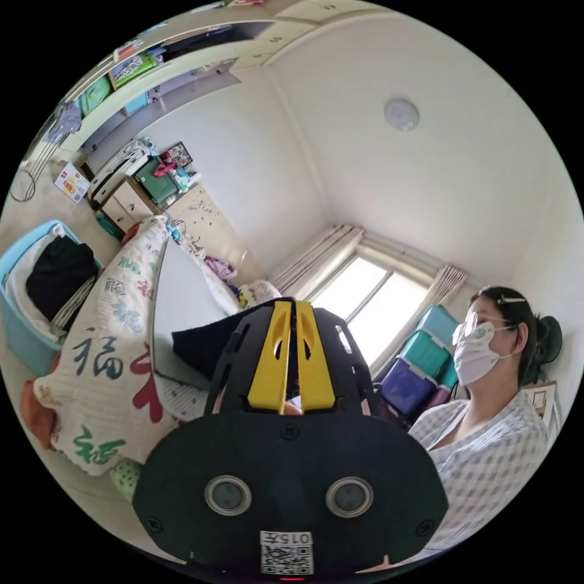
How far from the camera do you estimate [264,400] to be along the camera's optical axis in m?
0.06

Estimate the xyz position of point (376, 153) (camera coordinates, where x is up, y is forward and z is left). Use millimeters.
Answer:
(1983, 1680, -1133)

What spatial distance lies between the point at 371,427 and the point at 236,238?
2887mm

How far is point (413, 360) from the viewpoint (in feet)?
4.09

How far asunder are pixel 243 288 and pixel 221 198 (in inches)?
54.49

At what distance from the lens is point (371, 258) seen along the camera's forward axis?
3083 mm

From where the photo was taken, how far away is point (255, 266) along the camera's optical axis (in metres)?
3.06

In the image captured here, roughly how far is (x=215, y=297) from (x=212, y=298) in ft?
0.36

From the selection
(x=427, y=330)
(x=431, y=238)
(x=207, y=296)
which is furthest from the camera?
(x=431, y=238)

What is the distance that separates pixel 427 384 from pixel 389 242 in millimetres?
2600

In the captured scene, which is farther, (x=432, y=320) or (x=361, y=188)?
(x=361, y=188)

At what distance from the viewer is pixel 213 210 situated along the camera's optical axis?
210.6cm

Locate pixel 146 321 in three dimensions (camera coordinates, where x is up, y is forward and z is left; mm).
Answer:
(-61, 337, 378)

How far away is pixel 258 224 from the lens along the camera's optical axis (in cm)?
270.7

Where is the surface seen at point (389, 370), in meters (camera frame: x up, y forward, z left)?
(-0.725, 1.472, -0.946)

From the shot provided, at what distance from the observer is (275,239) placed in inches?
121.41

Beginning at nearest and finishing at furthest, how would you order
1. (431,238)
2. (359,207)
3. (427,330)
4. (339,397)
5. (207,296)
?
1. (339,397)
2. (207,296)
3. (427,330)
4. (431,238)
5. (359,207)

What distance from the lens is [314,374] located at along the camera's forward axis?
72 millimetres

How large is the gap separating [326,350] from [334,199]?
3673 millimetres

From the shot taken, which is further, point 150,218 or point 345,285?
point 345,285

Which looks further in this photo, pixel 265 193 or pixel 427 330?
pixel 265 193

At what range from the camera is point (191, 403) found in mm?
266

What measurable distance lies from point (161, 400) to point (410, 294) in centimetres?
305.9
